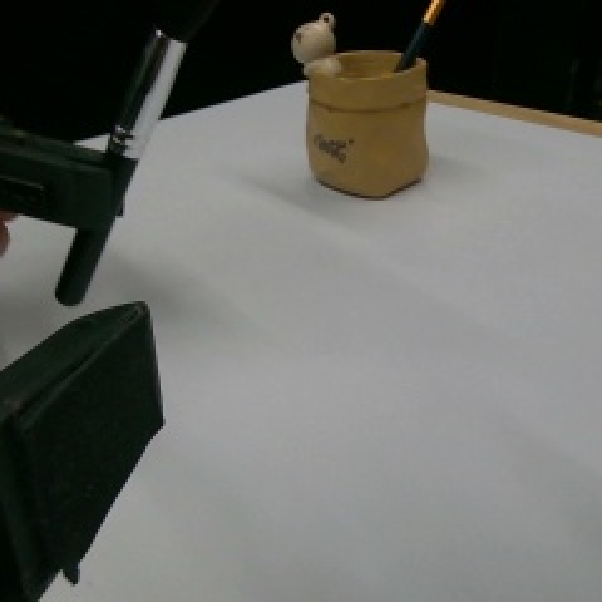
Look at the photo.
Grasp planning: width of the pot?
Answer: Looks like 3.0 inches.
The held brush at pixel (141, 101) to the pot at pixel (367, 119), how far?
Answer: About 6.5 inches, straight-line.
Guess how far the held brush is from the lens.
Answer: The depth is 7.5 inches.
